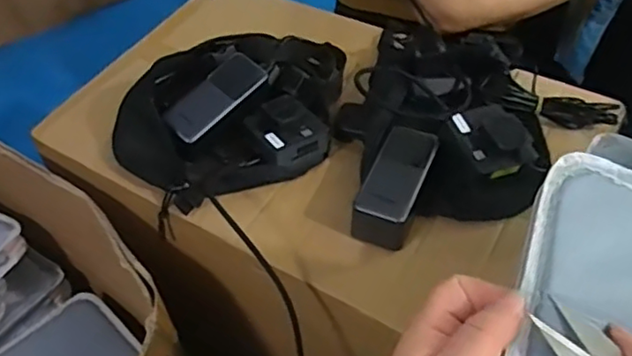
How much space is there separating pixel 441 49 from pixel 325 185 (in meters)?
0.22

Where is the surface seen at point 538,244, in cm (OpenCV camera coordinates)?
(11.3, 3.4, 32.8)

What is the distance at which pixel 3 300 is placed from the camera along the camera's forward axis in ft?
2.69

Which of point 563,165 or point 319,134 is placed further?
point 319,134

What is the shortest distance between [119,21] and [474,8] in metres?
1.58

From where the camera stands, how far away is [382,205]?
614 millimetres

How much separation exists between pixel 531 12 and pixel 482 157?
32.1 centimetres

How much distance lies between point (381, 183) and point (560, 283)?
0.32 m

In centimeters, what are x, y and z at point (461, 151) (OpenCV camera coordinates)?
(14.8, -2.8, 64.6)

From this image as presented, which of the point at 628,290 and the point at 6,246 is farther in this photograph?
the point at 6,246

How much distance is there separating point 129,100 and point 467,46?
15.59 inches

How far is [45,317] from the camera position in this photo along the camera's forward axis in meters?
0.82

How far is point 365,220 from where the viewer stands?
0.63 meters

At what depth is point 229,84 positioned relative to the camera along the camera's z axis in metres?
0.69

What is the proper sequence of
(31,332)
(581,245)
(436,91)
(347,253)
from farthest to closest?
1. (31,332)
2. (436,91)
3. (347,253)
4. (581,245)

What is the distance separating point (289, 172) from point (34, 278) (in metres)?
0.44

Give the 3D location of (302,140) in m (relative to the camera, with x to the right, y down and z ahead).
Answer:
(-0.016, -0.041, 0.664)

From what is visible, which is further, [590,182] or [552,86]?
[552,86]

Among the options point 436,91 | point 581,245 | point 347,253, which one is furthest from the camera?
point 436,91

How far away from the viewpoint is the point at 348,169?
2.262ft

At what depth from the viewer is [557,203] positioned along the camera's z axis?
333 mm

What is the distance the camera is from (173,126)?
2.177 feet

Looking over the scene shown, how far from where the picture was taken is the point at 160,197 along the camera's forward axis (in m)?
0.65
